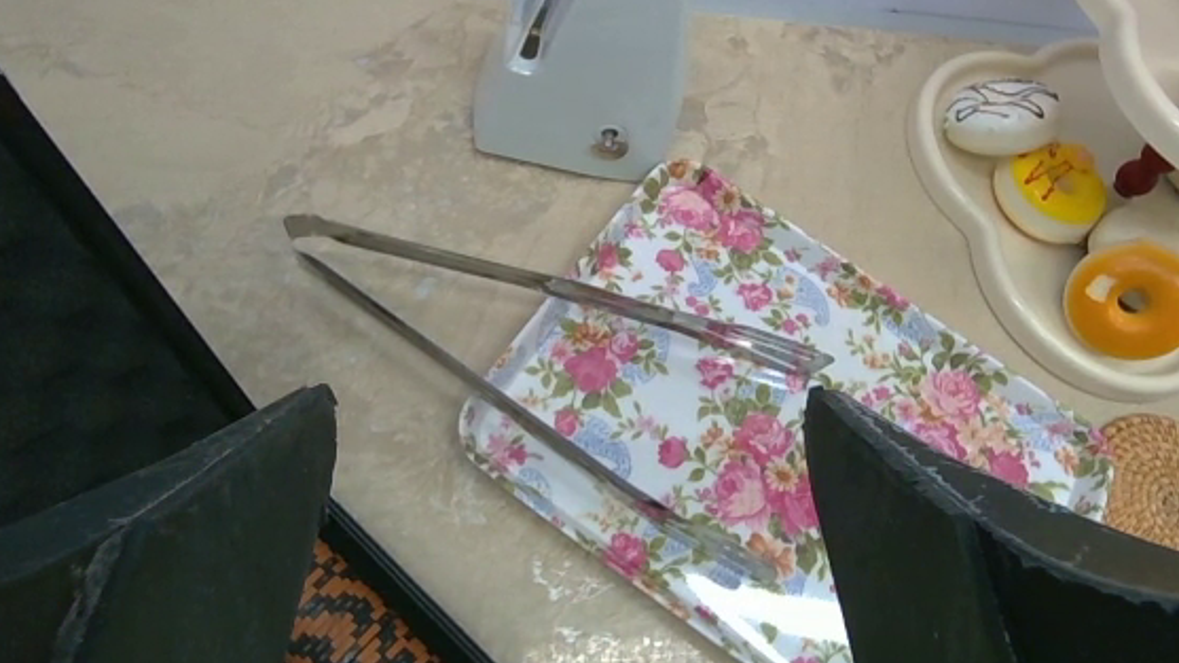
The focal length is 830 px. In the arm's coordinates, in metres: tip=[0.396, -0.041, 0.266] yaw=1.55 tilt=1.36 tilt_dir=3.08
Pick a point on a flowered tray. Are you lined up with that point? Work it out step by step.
Flowered tray: pixel (699, 426)
Spot straight below the gripper: (488, 597)
Gap right in the picture ≈ 0.099 m
Gap up in the picture ≈ 0.081 m
Picture right, in the arm's axes = (cos(yaw), sin(yaw)) = (cos(1.55), sin(1.55)) = (0.021, 1.000)
Picture up, in the arm's axes = (-sin(yaw), cos(yaw)) = (-1.000, 0.021)
Move = gap right × picture right + gap up × picture up = 0.099 × (0.021, 1.000) + 0.081 × (-1.000, 0.021) = (-0.079, 0.101) m
Target = tip + move = (0.396, -0.041) + (-0.079, 0.101) = (0.317, 0.060) m
Length of the move = √((-0.079)² + 0.101²) = 0.128 m
Lined up (within 0.02 m)? 0.128 ≥ 0.02, so no
